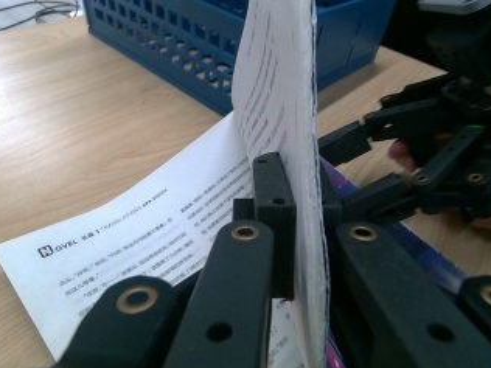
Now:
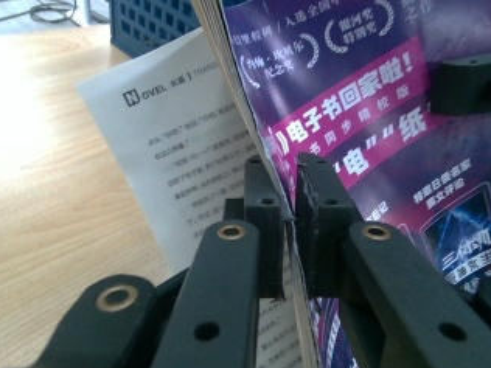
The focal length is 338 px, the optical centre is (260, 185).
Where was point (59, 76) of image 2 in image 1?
[34, 71]
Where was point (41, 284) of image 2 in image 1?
[4, 277]
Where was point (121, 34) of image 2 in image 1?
[97, 23]
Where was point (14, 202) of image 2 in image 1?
out of view
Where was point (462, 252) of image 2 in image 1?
hidden
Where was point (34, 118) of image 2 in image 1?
[7, 114]
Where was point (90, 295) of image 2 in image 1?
on the gripper
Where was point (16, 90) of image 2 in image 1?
out of view
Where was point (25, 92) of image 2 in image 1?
out of view
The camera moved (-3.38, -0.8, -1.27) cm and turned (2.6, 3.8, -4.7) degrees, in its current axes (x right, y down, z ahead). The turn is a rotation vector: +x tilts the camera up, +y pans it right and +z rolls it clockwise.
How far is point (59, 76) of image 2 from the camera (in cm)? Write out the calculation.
In image 1: (34, 71)
Lens distortion: small
With the camera's turn undone = (34, 71) rotated by (-2.6, -3.8, 4.7) degrees = (14, 63)
Shift in x = 14 − 59 = -45 px
Pixels from centre = 14 − 260 = -246 px
Depth = (focal length × move right − pixels from centre × move ahead) / shift = (338 × (-3.38) − (-246) × (-1.27)) / (-45) = (-1142.44 − 312.42) / (-45) = -1454.86 / (-45) = 32.3 cm
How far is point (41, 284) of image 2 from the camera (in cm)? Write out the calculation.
In image 1: (4, 277)
Lens distortion: small
With the camera's turn undone = (4, 277) rotated by (-2.6, -3.8, 4.7) degrees = (-45, 276)
Shift in x = -45 − 41 = -86 px
Pixels from centre = -45 − 260 = -305 px
Depth = (focal length × move right − pixels from centre × move ahead) / shift = (338 × (-3.38) − (-305) × (-1.27)) / (-86) = (-1142.44 − 387.35) / (-86) = -1529.79 / (-86) = 17.8 cm
